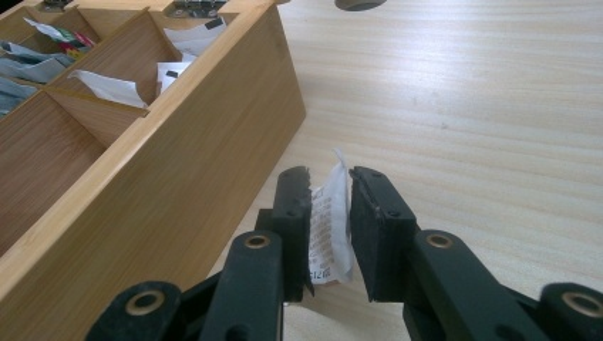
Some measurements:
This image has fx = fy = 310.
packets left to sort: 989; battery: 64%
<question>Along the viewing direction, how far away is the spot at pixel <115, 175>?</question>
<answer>9.6 cm</answer>
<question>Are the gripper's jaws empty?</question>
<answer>No, they are holding a small white packet.</answer>
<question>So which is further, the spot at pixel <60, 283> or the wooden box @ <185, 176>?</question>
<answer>the wooden box @ <185, 176></answer>
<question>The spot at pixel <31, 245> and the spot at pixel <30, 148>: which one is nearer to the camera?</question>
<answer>the spot at pixel <31, 245></answer>
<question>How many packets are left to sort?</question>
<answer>There are 989 packets left to sort.</answer>
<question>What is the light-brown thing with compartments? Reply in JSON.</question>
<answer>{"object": "wooden box"}</answer>
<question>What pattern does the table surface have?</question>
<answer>Pale wood grain</answer>
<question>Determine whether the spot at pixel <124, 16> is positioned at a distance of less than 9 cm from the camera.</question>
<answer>no</answer>
